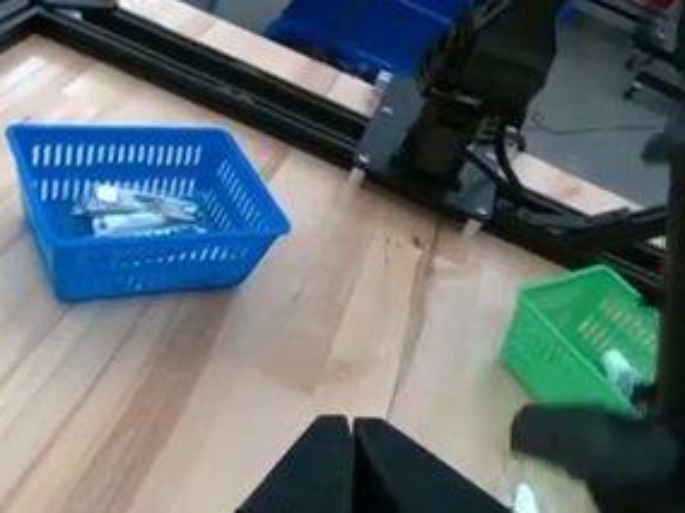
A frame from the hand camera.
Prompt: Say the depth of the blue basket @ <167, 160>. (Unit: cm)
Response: 53.9 cm

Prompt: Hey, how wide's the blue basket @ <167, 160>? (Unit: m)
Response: 0.156 m

